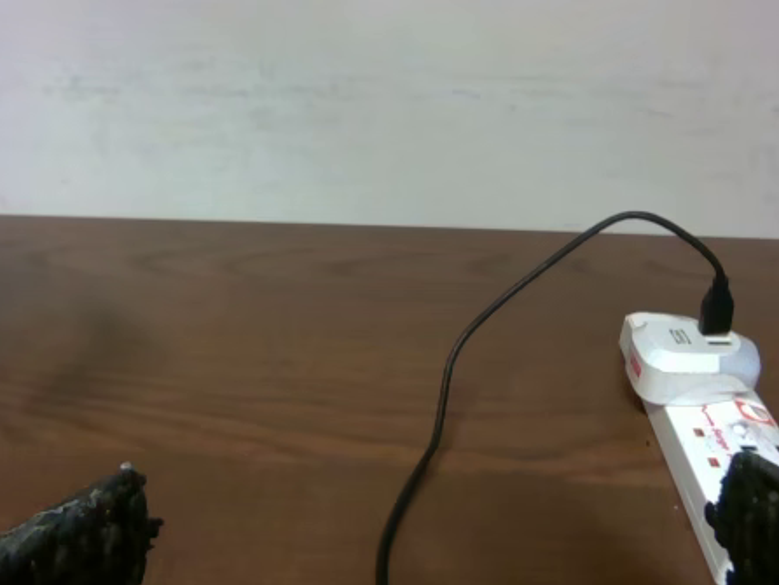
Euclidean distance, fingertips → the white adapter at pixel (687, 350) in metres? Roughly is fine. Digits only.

0.27

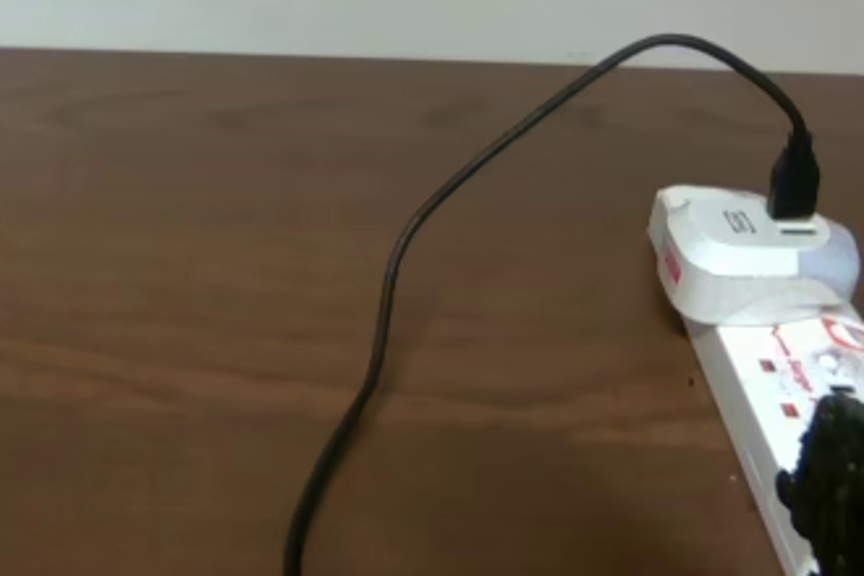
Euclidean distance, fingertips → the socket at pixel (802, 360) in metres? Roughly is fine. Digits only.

0.27

